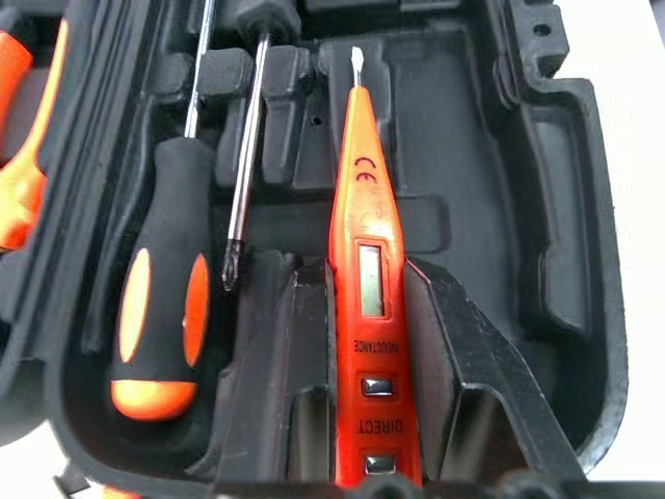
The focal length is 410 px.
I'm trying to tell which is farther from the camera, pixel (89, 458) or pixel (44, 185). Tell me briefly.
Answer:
Pixel (44, 185) lies farther out.
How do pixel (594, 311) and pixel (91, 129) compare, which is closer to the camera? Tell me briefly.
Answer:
Pixel (594, 311) is nearer the lens.
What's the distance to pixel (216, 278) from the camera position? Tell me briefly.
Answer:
Roughly 12.1 centimeters from the viewpoint.
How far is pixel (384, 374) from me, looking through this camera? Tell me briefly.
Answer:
The depth is 8.0 centimeters.
